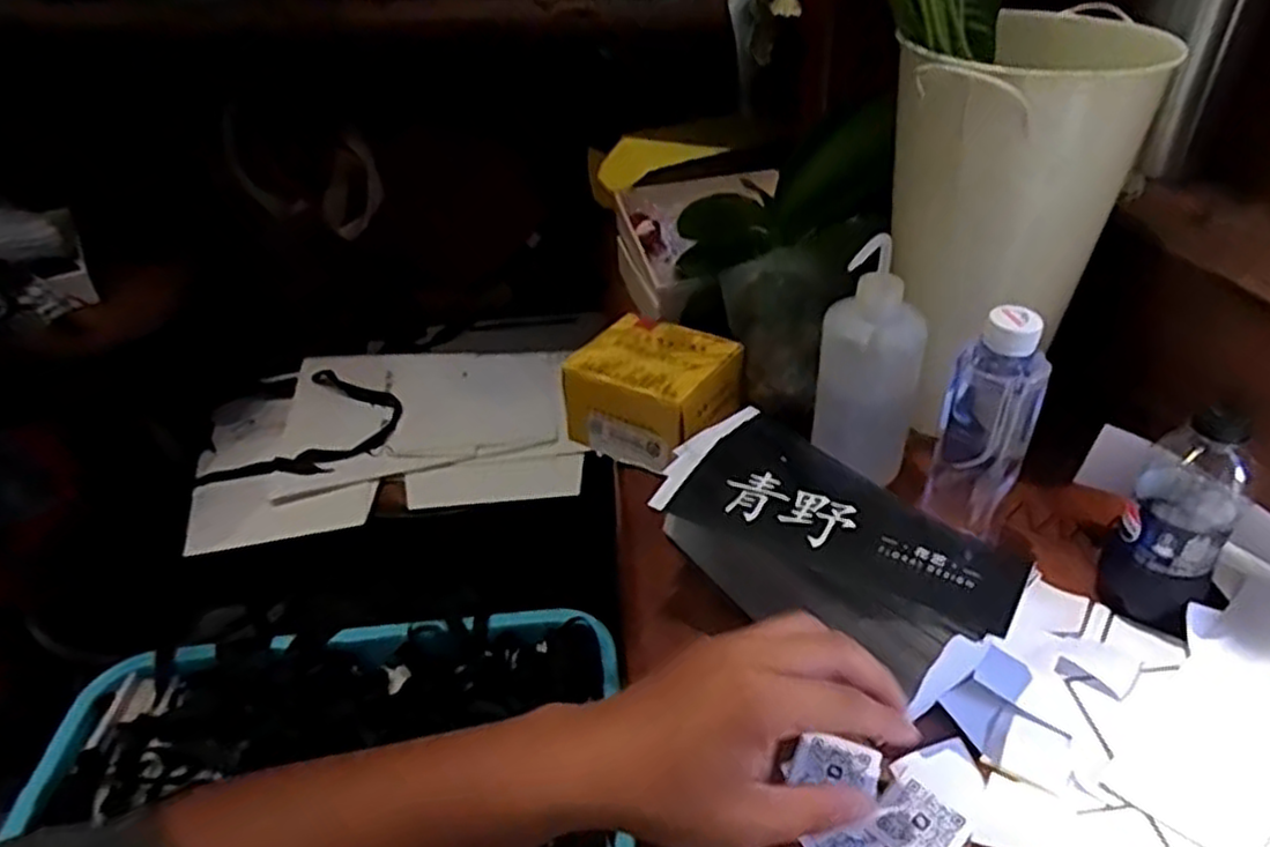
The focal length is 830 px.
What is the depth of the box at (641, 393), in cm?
66.9
